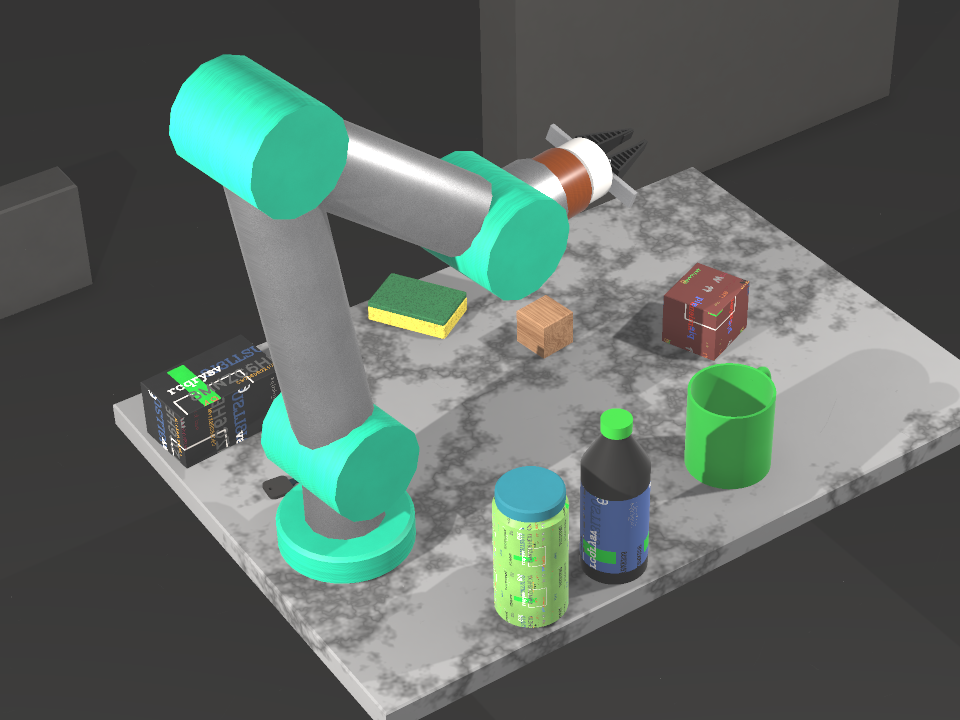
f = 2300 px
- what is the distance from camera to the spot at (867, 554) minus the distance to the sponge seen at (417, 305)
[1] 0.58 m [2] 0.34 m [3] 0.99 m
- [3] 0.99 m
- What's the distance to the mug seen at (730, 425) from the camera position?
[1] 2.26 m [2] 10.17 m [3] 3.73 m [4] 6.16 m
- [1] 2.26 m
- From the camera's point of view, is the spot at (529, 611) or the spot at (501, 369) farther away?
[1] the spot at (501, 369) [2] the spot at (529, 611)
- [1] the spot at (501, 369)
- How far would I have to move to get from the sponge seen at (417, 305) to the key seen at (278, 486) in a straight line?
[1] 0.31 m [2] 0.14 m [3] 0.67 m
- [1] 0.31 m
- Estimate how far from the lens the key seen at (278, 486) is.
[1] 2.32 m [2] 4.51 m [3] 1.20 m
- [1] 2.32 m
